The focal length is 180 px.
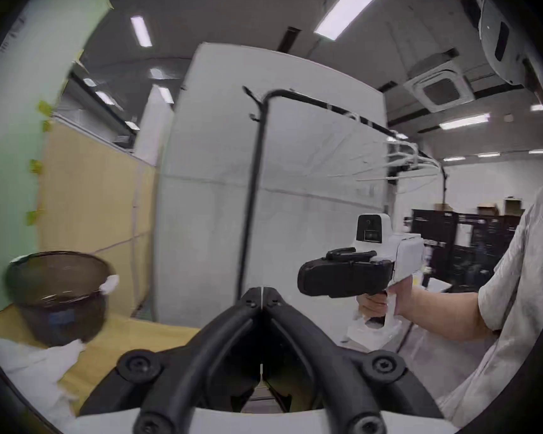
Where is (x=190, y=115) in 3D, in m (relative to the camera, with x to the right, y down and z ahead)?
(-0.350, -0.447, 0.654)

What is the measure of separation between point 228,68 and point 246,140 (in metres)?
0.408

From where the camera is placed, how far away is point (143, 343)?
0.326 meters

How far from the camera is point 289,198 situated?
0.815m

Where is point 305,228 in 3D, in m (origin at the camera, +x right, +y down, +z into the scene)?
(0.163, 0.055, 0.845)

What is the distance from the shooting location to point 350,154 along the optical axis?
86.6 cm

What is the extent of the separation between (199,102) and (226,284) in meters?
0.829

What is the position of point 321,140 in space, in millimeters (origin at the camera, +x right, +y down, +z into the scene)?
(251, -377, 820)

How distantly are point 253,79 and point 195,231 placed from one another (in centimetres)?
76.8

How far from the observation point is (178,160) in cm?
66.5

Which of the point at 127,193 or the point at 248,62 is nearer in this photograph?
the point at 248,62

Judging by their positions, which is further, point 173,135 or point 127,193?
point 127,193

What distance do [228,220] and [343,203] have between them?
578mm

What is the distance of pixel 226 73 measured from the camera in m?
0.670

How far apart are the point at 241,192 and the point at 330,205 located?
43.5 cm

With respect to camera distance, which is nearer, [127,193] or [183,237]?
[183,237]

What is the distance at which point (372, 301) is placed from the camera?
223 mm

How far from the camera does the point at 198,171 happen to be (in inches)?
27.55

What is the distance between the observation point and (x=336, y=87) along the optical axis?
810mm

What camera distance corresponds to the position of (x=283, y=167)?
79.3 centimetres

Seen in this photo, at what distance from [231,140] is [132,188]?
943 mm
